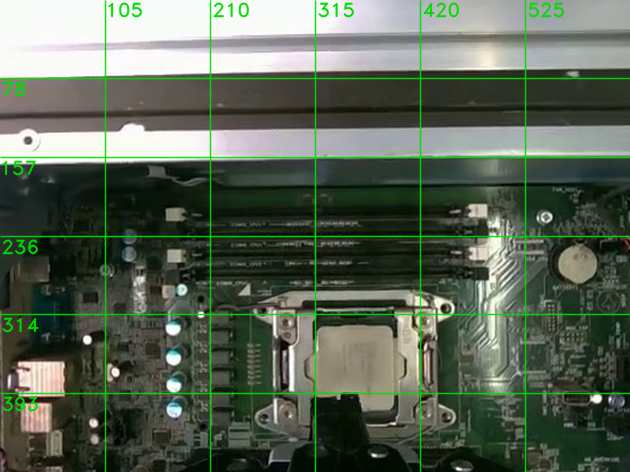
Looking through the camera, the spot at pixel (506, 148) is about ten centimetres away.
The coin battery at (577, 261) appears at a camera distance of twenty-five centimetres.
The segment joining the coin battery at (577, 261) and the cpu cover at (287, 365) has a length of sixteen centimetres.
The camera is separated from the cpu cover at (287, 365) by twenty-five centimetres.
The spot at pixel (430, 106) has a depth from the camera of ten centimetres.
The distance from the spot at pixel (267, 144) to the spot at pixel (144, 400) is twenty centimetres.
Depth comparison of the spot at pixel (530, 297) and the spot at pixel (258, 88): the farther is the spot at pixel (530, 297).
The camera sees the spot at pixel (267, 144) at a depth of ten centimetres.
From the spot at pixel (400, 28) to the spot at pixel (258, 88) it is twenty-one centimetres.
